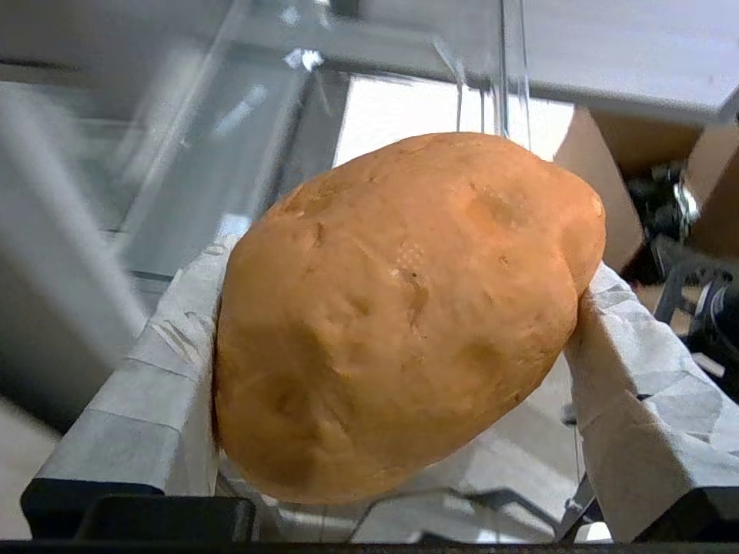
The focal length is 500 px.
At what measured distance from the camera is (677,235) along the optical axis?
4.208 feet

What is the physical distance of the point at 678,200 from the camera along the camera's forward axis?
127.9 cm

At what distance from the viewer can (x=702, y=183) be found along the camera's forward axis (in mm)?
1271

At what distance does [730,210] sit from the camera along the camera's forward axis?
4.000 ft

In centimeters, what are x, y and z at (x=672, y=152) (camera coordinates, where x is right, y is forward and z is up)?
(74.6, 127.4, 30.6)

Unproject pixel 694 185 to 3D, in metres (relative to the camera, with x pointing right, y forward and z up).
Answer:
(0.809, 1.287, 0.227)

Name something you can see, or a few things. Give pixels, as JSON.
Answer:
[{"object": "tan-brown potato", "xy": [404, 307]}]

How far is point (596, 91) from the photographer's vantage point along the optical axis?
67.5cm

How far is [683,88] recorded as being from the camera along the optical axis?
25.69 inches

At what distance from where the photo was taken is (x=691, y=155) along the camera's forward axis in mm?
1290

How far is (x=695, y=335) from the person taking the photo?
466 mm
